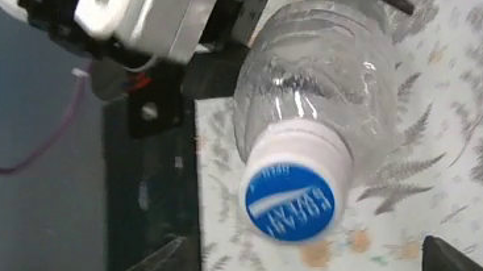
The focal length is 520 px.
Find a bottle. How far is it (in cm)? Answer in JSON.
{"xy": [320, 86], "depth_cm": 16.5}
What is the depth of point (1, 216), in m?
0.637
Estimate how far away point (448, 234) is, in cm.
38.6
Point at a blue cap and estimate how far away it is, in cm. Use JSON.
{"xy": [288, 197], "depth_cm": 13.7}
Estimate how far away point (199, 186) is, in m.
0.505
